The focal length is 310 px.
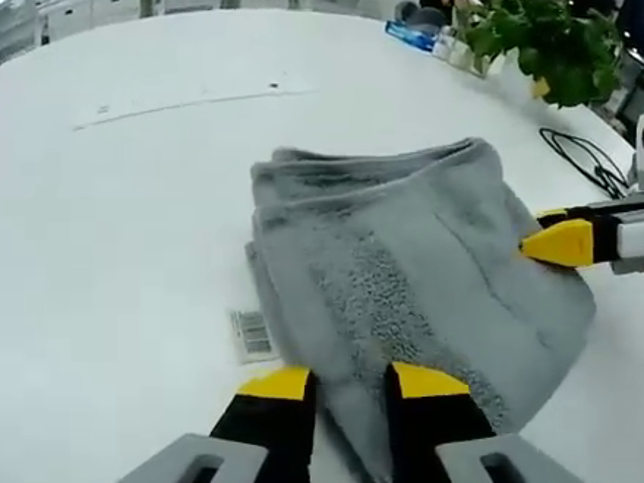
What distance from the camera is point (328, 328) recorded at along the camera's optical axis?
0.406ft

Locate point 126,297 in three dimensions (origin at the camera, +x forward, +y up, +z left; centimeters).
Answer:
(14.8, -3.2, 11.1)

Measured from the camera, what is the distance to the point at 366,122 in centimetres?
31.1

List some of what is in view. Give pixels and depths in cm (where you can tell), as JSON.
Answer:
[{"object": "white table", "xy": [84, 236]}, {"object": "potted plant", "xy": [551, 32], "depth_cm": 35.3}, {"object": "black cable", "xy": [573, 147]}, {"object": "grey towel", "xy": [404, 259], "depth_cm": 14.1}, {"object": "small barcode label", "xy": [255, 334], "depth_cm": 15.1}]

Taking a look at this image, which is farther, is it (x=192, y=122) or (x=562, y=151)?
(x=562, y=151)

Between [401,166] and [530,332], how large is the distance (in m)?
0.124

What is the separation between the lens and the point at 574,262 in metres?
0.150

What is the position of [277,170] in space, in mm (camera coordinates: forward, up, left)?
(155, 36, 23)

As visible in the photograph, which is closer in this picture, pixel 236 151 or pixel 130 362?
pixel 130 362

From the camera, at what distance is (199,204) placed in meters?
0.200

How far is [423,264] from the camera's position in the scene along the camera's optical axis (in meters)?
0.142

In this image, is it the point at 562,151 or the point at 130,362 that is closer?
the point at 130,362

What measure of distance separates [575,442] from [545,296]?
0.360ft

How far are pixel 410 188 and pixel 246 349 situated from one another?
0.124 metres

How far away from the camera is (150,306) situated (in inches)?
5.84

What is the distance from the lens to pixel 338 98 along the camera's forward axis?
33.9 centimetres

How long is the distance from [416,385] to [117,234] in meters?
0.189

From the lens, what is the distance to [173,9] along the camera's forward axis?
1682 mm
